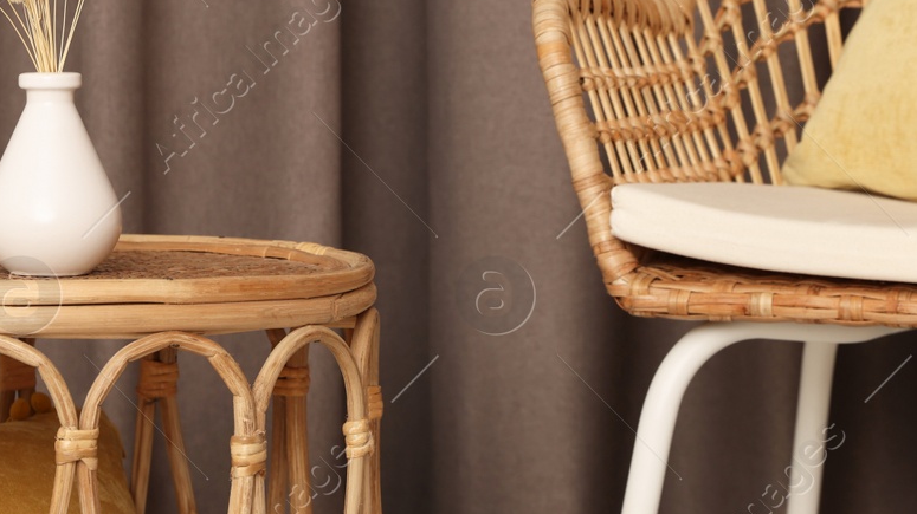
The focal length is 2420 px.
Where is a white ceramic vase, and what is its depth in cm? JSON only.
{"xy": [50, 188], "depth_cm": 161.8}
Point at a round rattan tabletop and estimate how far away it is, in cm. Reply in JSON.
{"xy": [42, 305], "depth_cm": 149.8}
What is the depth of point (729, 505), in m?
2.237
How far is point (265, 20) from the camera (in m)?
2.283
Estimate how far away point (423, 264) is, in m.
2.325
